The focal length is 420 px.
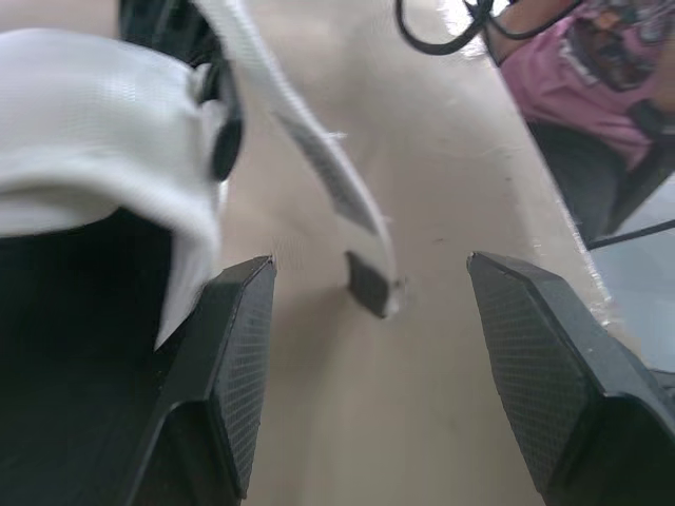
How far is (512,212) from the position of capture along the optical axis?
236 mm

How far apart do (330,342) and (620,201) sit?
87.6 centimetres

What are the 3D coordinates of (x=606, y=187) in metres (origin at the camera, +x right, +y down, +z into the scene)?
(0.520, -0.123, 0.804)

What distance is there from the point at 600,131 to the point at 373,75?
70.2 cm

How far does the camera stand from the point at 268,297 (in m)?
0.09

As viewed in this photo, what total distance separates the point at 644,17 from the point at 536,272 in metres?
0.87

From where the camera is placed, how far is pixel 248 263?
0.300ft

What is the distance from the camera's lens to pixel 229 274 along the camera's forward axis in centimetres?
8.1

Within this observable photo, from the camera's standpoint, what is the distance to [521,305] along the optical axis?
0.07 metres

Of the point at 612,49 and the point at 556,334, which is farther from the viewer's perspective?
the point at 612,49

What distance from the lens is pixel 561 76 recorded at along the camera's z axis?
0.82 meters

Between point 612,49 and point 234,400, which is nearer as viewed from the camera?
point 234,400

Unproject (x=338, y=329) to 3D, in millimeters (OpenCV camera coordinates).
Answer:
(-1, 30, 159)

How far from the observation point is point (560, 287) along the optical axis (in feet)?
0.24

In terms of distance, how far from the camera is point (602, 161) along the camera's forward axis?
2.659 ft

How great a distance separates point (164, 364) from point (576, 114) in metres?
0.94

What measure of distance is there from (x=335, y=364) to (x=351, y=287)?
0.110 feet

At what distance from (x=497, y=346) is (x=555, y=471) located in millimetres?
28

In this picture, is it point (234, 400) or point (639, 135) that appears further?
point (639, 135)

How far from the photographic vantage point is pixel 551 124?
853 mm

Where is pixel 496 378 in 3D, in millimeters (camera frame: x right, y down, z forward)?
(34, 28, 89)
